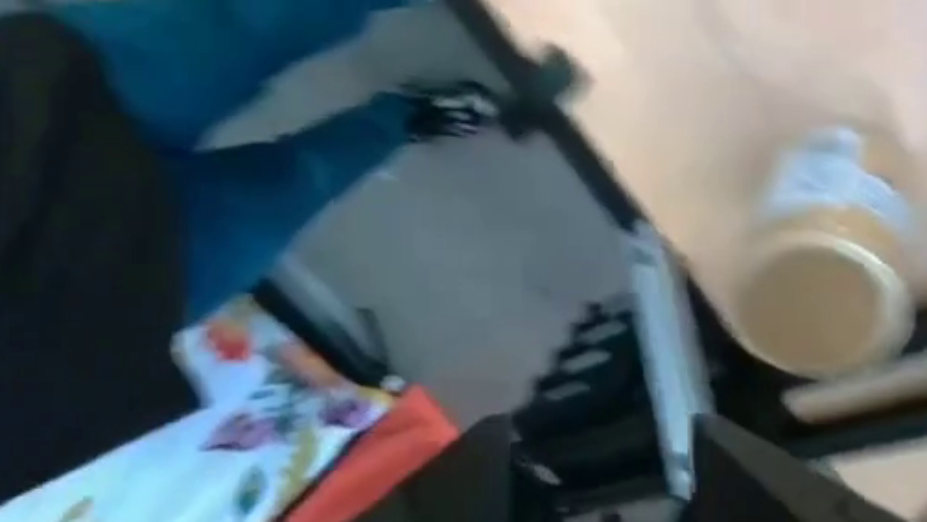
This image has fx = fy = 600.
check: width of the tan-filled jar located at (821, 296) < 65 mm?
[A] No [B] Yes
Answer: [B]
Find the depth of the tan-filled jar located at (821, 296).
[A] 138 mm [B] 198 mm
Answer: [B]
